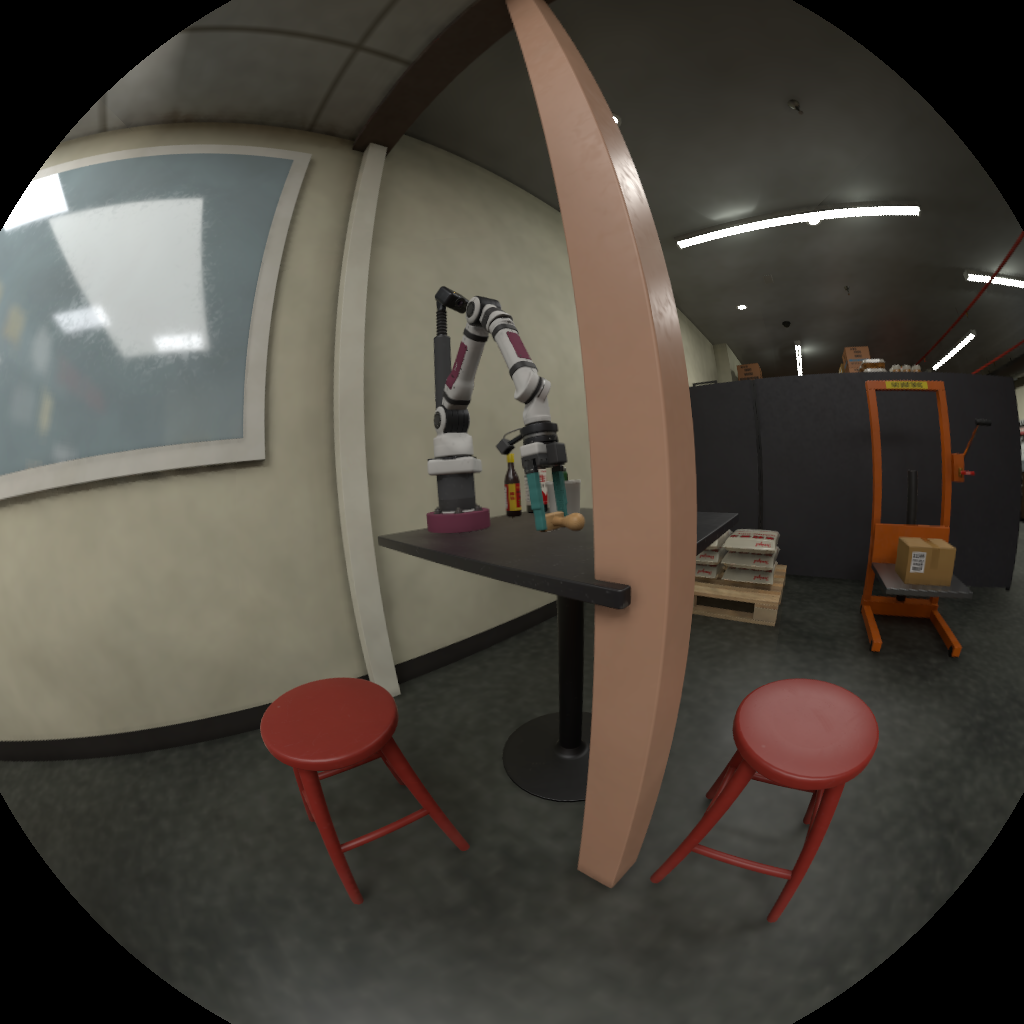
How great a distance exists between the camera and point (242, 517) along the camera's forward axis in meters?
0.96

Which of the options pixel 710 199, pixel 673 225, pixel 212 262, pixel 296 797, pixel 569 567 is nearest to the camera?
pixel 569 567

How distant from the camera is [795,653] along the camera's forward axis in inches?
46.60

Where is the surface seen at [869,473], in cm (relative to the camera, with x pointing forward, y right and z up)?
(156.5, 254.3, 27.4)

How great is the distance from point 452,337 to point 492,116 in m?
1.50

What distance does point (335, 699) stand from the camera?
1.953 ft

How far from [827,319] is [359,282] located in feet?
18.98

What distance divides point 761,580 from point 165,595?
9.160 ft

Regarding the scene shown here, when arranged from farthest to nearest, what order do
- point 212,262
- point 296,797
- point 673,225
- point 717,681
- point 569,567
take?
point 673,225 → point 717,681 → point 212,262 → point 296,797 → point 569,567

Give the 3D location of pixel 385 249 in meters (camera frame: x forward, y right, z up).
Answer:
(1.228, -0.580, 1.205)

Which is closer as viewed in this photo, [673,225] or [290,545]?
[290,545]

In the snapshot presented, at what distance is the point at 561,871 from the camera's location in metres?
0.49

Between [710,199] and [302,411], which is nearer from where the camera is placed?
[302,411]

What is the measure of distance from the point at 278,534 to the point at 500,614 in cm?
115.6

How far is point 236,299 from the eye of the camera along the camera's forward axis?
2.694 ft

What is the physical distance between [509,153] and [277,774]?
3.30 meters

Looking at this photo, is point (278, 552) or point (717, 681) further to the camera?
point (717, 681)

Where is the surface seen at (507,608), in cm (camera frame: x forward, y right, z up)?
(182.3, -2.4, -51.3)

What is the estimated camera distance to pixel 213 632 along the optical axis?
867 mm

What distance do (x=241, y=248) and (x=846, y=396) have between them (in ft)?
11.60

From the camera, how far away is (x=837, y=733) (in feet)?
1.02

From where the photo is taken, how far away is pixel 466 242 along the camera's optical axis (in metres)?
1.52

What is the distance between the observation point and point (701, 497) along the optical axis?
8.650ft
